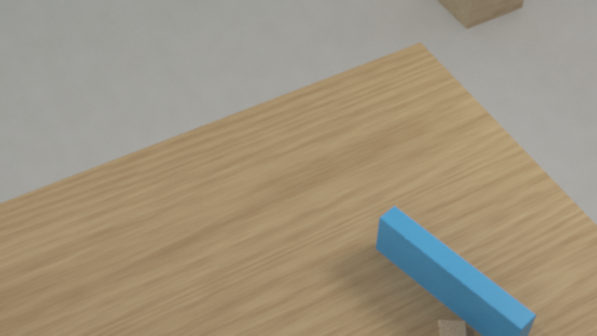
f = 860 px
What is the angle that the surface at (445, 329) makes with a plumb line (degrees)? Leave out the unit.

89

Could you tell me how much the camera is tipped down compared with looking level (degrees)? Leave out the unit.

49

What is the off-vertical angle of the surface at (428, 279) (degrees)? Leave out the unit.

0

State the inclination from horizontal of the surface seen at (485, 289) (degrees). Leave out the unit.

0

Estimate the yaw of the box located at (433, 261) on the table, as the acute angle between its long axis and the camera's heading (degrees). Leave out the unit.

44

